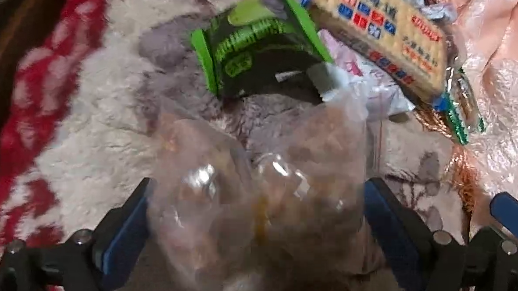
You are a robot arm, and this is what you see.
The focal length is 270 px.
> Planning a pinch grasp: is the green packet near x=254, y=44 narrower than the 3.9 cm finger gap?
no
